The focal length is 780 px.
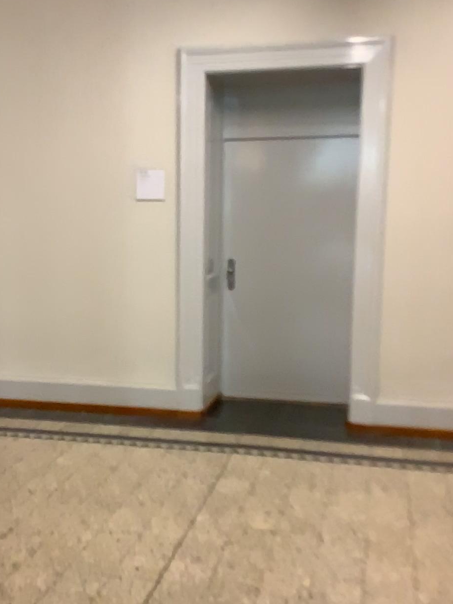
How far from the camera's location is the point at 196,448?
4928mm

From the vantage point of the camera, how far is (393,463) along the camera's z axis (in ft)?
15.3

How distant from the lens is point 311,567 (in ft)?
10.9

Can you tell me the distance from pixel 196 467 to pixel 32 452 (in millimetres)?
1027

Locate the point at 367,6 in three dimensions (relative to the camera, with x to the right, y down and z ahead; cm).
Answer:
(88, -186, 503)

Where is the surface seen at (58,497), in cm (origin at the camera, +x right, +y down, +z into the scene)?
(-87, 101, 400)

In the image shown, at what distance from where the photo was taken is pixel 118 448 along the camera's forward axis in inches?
192

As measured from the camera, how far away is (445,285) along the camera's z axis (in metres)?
5.03

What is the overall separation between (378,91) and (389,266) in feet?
3.58

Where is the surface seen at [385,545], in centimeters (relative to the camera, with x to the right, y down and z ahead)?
(71, 109, 355)

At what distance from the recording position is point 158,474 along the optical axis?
4.39 metres

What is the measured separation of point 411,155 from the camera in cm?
498

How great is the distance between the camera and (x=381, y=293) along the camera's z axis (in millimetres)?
5054

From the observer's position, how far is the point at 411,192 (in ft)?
16.4

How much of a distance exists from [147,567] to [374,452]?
2032 mm
